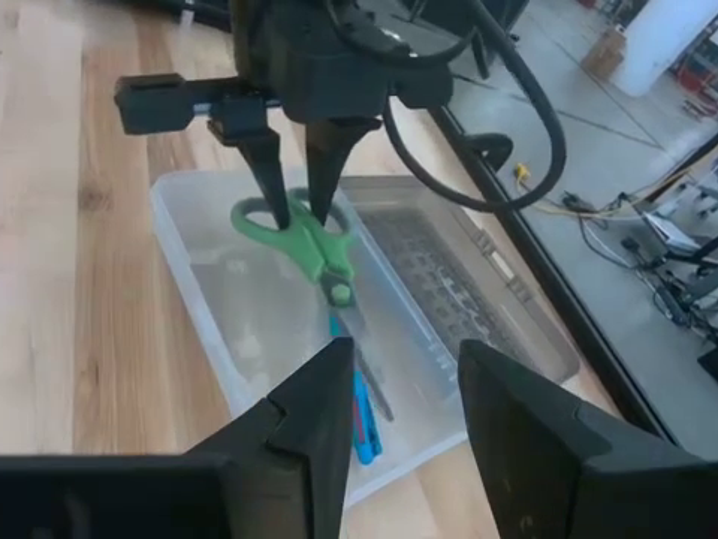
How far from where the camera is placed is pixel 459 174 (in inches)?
22.26

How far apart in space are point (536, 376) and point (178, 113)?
214 millimetres

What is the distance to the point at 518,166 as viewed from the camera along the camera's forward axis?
10.382ft

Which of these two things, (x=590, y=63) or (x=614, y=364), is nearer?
(x=614, y=364)

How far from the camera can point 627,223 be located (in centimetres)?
315.0

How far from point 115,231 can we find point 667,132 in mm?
5274

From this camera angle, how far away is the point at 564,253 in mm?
2608

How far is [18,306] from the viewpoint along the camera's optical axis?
243 mm

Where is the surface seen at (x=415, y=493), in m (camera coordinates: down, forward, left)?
(0.128, 0.275, -0.032)

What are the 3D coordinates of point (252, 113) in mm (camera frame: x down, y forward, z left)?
(-81, 252, 55)

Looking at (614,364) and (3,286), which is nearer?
(3,286)

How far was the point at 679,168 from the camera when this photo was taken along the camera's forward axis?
319.7 cm

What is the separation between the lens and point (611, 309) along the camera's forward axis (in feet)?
7.995

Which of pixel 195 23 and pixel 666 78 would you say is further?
pixel 666 78

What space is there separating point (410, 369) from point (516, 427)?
251mm

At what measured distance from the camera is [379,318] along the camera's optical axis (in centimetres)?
33.8

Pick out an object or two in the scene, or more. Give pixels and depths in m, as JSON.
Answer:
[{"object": "box", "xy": [235, 306], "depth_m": 0.298}]

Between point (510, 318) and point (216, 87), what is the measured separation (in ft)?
0.946
